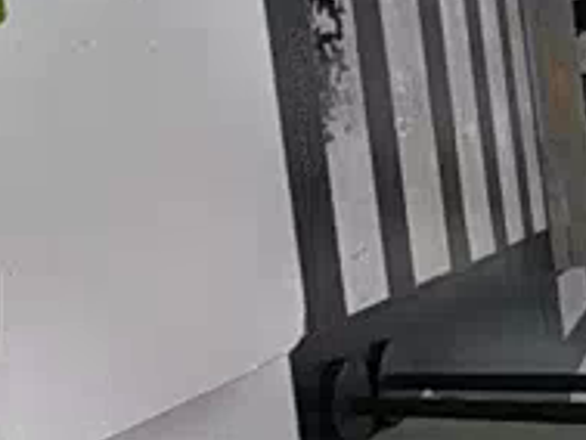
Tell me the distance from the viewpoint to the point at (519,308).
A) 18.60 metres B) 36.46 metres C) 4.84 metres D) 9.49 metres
C) 4.84 metres

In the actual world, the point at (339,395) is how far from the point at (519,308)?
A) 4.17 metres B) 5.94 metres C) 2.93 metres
C) 2.93 metres

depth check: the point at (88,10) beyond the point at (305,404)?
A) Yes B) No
B) No

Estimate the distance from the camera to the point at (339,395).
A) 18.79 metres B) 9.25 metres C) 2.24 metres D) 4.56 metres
C) 2.24 metres

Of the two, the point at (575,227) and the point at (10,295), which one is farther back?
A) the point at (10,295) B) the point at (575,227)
B) the point at (575,227)

